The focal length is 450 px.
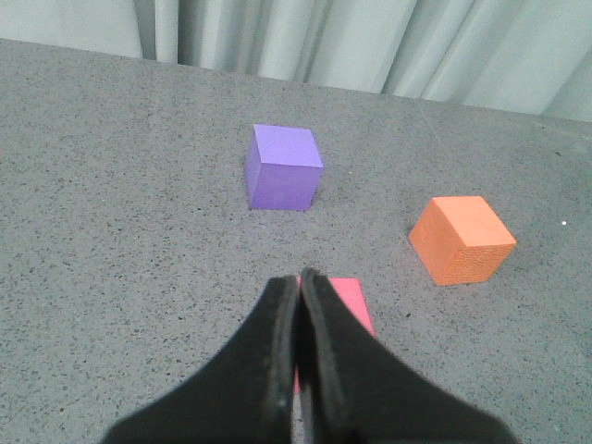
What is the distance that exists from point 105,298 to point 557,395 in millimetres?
372

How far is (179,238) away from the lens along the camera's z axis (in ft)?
1.317

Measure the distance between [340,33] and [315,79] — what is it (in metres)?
0.077

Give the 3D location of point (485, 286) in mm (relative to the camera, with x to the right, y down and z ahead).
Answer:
(186, 84, 451)

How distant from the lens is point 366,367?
0.245 feet

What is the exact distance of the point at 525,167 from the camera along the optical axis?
2.100ft

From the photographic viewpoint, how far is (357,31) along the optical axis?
637 mm

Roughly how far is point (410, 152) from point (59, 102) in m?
0.421

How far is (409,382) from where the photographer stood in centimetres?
7.0

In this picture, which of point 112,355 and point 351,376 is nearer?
point 351,376

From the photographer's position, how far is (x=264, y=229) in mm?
433

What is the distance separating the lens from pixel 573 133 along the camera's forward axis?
758 mm

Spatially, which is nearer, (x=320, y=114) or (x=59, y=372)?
(x=59, y=372)

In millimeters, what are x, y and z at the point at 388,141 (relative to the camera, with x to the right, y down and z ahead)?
(121, -80, 604)

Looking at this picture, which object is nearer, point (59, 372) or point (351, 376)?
point (351, 376)

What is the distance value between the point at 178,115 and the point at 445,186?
0.334 metres

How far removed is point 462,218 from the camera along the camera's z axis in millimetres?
421

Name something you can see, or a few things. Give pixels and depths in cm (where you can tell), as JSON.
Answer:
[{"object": "purple cube", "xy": [282, 168], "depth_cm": 41.9}, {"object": "pink-red cube", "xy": [351, 302]}]
